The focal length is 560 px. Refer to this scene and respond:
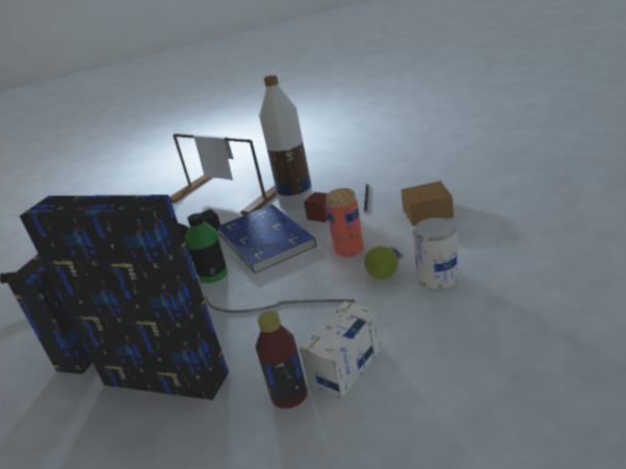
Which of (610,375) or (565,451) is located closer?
(565,451)

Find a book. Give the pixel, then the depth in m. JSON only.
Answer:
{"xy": [266, 237], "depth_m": 1.220}

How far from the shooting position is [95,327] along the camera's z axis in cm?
85.4

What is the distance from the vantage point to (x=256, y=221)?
129.2 cm

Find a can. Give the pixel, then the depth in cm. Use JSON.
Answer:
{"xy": [436, 253], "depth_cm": 95.3}

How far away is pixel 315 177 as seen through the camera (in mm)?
1495

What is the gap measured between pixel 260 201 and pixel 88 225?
0.687 m

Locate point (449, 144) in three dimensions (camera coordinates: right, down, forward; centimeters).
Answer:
(37.0, -24.4, 152.9)

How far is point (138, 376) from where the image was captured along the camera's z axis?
889mm

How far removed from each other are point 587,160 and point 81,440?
1.193 meters

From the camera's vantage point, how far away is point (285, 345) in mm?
774

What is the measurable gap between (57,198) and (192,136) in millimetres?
678

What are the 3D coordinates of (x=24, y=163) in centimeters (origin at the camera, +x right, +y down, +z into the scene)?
(-104.1, -25.4, 203.5)

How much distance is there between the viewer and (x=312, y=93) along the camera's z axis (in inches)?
85.29

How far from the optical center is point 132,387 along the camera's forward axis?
909mm

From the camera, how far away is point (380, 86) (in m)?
2.096

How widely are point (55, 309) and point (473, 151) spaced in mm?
1059

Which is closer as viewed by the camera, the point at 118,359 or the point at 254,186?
the point at 118,359

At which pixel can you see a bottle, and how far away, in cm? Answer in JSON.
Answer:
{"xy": [284, 146], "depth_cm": 127.4}

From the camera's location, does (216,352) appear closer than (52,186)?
Yes
